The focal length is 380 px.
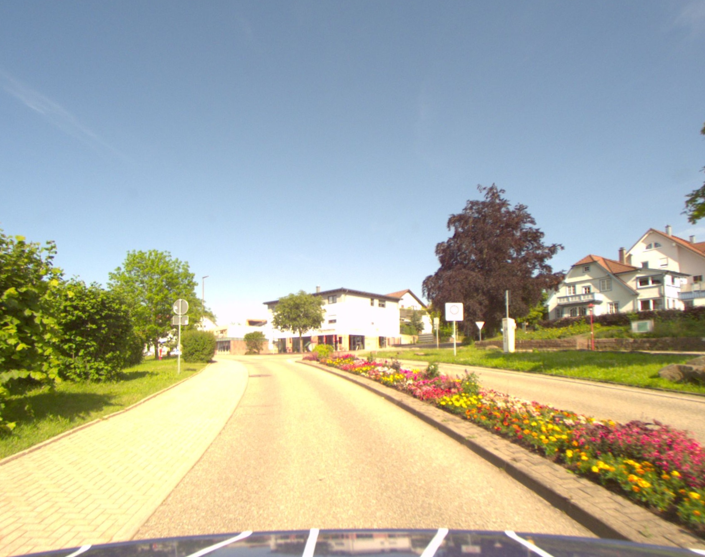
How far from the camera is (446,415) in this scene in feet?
22.2

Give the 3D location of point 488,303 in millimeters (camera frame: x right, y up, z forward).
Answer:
(13782, -2849, 40994)

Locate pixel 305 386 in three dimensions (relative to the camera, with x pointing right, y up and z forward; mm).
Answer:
(-1632, -3692, 12413)

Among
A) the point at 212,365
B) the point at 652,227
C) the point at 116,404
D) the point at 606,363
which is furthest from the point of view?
the point at 652,227

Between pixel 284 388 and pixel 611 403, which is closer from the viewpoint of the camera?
pixel 611 403

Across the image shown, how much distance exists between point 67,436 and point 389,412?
234 inches

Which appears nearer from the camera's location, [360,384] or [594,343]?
[360,384]

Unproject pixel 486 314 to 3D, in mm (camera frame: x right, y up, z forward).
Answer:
(14019, -4076, 42047)

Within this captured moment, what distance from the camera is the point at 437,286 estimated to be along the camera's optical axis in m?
44.8

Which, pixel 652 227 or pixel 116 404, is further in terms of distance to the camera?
pixel 652 227

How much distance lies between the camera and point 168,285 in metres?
36.8

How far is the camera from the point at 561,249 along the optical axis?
139ft

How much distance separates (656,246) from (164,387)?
74.2 meters

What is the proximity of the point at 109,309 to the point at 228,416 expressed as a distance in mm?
4718

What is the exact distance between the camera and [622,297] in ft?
154

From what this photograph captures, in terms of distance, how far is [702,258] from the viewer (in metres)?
56.2

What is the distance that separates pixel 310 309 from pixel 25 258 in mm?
43098

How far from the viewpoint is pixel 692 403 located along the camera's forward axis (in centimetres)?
865

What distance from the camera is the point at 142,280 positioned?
39.9 metres

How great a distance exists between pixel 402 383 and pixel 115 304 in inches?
321

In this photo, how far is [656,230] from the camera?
5997 centimetres

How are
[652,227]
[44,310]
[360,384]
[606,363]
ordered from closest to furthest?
[44,310]
[360,384]
[606,363]
[652,227]

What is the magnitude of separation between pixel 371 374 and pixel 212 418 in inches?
266
